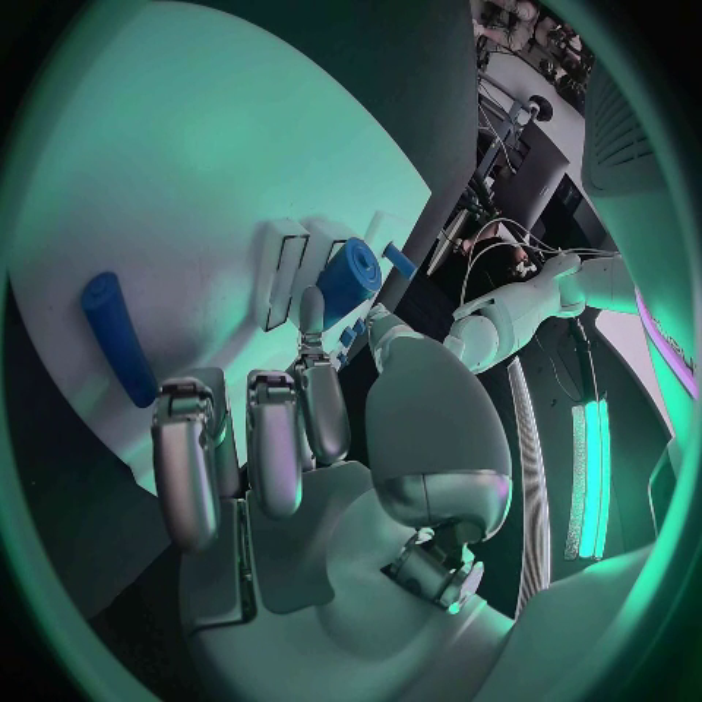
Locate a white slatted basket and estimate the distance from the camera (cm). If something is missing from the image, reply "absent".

absent

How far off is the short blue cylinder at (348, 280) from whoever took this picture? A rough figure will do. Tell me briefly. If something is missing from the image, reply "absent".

Close to 11 cm.

